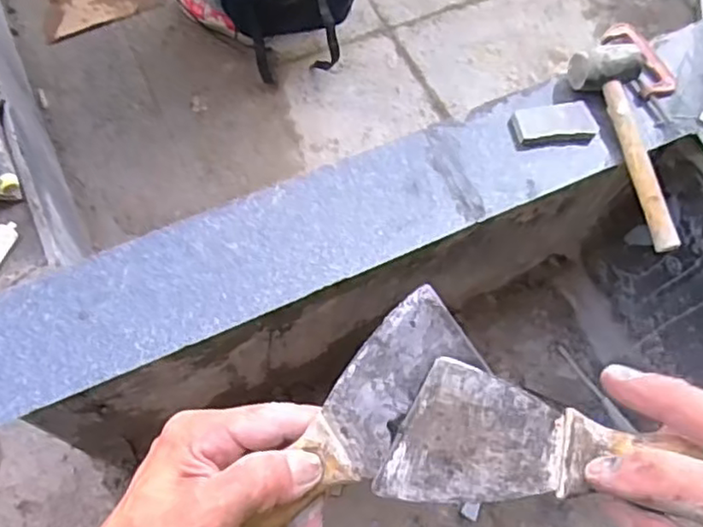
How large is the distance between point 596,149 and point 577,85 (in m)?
0.108

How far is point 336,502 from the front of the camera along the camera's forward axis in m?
1.388

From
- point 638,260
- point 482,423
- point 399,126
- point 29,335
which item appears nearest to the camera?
point 482,423

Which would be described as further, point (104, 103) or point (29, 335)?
point (104, 103)

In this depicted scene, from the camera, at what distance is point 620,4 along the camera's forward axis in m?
1.903

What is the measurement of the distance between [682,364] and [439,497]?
1.370 m

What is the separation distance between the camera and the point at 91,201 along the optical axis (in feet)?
4.773

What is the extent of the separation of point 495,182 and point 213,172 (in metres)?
0.747

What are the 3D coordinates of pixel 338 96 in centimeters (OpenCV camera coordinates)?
(-3.5, -41.2, 164.5)

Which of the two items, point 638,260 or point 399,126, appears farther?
point 399,126

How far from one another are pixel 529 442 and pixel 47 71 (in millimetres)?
1696

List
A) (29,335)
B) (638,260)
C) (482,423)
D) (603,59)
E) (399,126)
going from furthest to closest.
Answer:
(399,126) → (638,260) → (603,59) → (29,335) → (482,423)

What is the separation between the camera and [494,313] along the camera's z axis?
165.3 cm

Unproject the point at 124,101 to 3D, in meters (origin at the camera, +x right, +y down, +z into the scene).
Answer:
(-0.563, -0.399, 1.598)

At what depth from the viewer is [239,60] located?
5.448 ft

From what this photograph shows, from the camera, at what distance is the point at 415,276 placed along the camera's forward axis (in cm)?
125.8

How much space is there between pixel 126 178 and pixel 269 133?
0.353m

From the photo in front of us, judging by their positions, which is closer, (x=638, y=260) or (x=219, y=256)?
(x=219, y=256)

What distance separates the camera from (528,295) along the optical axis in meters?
1.640

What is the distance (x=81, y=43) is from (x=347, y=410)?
5.494ft

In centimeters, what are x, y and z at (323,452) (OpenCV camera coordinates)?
(-1.3, 8.7, 29.7)

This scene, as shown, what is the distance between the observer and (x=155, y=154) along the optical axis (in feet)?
5.049

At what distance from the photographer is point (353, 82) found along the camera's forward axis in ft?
5.489
